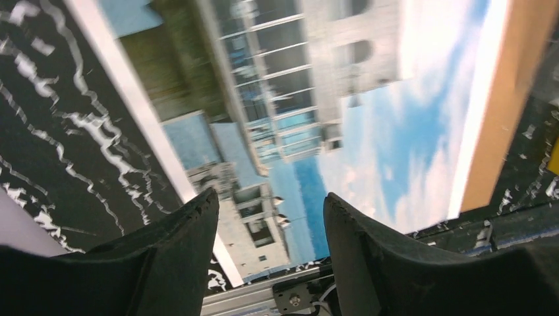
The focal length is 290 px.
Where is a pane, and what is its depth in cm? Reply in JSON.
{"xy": [278, 36], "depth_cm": 20.6}
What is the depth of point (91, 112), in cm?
21.4
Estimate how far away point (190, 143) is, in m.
0.241
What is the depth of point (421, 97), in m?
0.255
